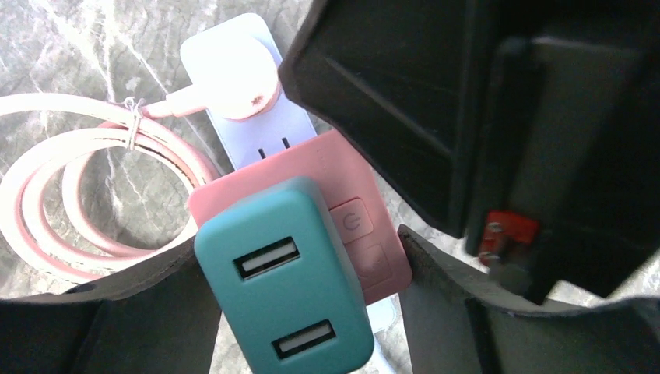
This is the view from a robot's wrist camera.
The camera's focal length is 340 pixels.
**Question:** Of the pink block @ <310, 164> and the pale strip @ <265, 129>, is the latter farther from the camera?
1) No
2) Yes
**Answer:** 2

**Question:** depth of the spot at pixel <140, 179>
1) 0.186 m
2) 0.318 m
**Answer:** 1

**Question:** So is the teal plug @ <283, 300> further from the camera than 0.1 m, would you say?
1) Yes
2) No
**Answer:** 2

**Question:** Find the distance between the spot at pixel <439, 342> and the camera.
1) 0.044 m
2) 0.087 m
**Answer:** 2

